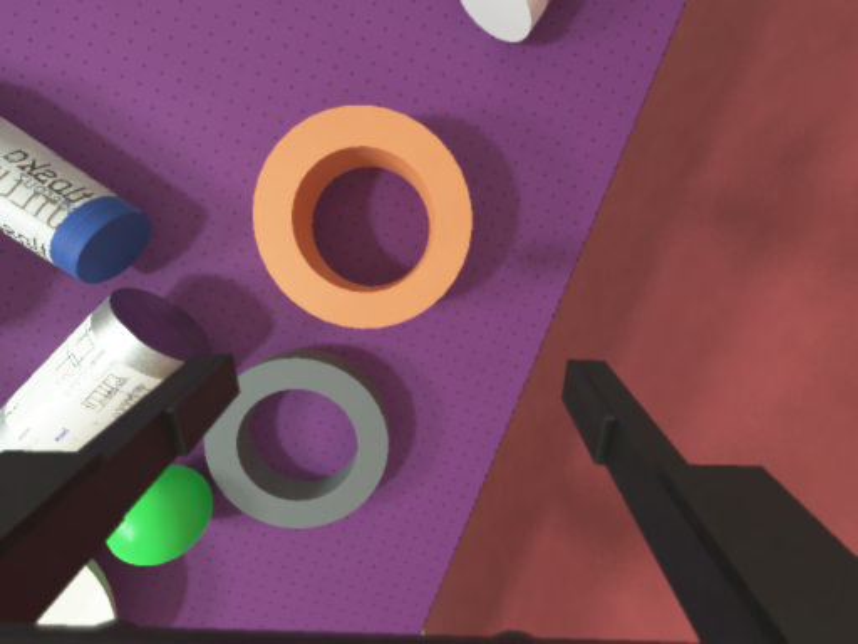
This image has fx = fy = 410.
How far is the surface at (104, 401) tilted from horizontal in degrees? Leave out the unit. 26
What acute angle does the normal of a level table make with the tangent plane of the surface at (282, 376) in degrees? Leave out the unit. 90
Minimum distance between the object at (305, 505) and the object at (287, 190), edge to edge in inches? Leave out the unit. 1.2
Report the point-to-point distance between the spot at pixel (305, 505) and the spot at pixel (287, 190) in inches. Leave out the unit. 7.7
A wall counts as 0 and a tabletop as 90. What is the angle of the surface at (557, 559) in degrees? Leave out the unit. 0
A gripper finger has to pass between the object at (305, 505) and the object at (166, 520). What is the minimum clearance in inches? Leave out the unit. 0.3
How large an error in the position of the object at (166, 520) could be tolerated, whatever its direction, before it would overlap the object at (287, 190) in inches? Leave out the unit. 5.3
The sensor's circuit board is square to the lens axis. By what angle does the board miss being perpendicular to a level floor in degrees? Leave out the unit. 80
